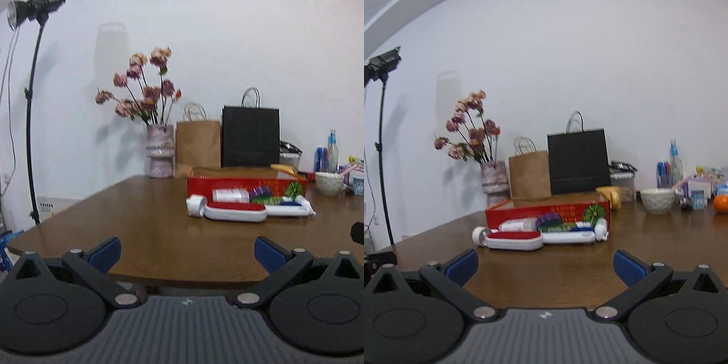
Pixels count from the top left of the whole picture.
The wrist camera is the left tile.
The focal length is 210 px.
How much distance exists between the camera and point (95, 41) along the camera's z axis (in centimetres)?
96.2

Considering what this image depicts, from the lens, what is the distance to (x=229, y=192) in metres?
0.479

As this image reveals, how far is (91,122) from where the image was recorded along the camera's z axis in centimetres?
105.4

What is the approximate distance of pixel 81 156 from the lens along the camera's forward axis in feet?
3.601

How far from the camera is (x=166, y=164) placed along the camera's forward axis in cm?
94.1

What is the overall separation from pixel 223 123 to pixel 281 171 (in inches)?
13.08

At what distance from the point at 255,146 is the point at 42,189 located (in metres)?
1.308

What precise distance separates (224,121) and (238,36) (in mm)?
505

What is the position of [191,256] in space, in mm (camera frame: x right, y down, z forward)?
(13, 107, 287)

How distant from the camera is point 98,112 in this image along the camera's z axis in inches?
40.87

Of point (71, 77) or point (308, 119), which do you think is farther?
point (71, 77)

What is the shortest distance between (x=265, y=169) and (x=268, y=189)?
0.271 meters

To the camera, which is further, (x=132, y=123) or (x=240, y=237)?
(x=132, y=123)

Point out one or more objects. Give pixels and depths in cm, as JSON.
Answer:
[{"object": "white-and-red case", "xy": [235, 212], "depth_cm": 40.0}, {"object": "brown table", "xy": [147, 224], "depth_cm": 40.8}, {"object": "red cardboard box", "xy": [247, 185], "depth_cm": 51.4}, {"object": "black bag", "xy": [251, 137], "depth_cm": 85.3}, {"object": "white bottle", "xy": [230, 195], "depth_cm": 46.3}, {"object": "white tape roll", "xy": [196, 205], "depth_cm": 42.4}]

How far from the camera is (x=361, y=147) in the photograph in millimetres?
858

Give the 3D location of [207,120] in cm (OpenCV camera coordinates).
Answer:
(11.4, -28.1, 92.3)

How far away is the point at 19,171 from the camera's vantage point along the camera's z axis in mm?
1190

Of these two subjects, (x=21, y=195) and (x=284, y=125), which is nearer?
(x=284, y=125)
